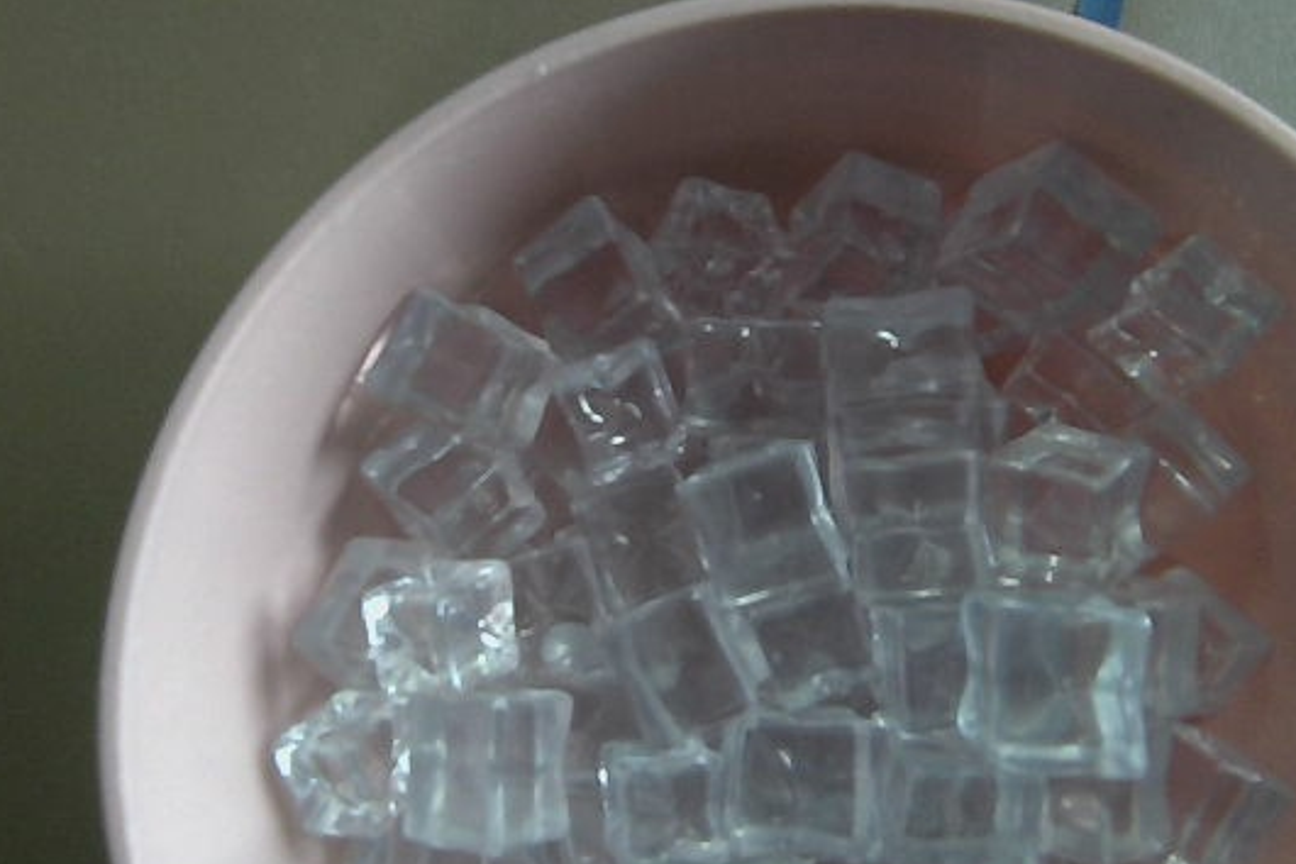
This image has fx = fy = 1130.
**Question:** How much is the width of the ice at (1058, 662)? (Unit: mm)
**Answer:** 26 mm

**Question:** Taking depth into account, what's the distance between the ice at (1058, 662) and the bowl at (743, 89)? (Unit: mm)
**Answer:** 99 mm

